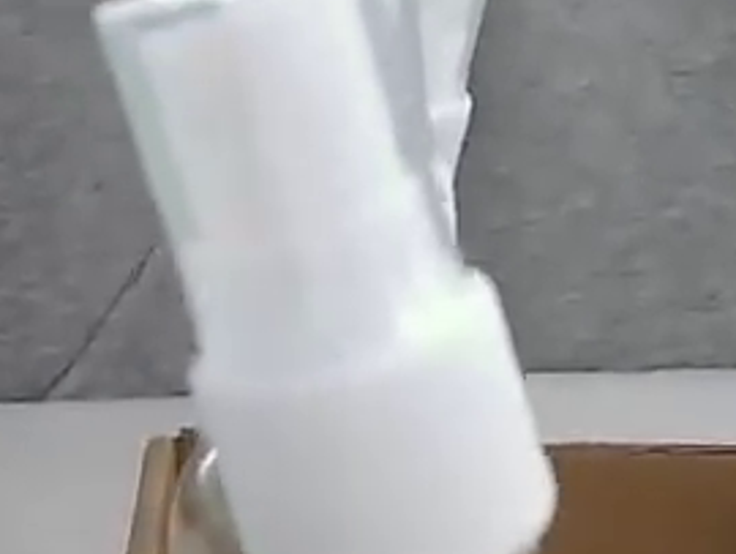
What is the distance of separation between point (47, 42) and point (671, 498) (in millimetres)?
181

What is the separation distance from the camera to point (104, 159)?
0.318 metres

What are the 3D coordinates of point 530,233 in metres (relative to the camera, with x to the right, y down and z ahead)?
(0.044, -0.012, 0.336)

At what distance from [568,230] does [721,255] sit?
0.044 meters

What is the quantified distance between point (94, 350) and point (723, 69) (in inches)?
7.23

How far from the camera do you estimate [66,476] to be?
0.311 meters

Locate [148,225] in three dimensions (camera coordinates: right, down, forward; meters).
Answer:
(-0.058, -0.014, 0.325)

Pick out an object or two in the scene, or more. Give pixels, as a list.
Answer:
- bottle (366,459)

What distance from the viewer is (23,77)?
305mm

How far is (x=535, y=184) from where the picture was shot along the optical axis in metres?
0.330

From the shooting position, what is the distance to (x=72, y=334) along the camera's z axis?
0.338 m

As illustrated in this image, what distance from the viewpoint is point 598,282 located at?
345 mm

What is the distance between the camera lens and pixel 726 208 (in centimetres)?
34.0

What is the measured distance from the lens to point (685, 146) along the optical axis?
0.331 meters

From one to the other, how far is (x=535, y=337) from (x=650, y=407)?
39 mm
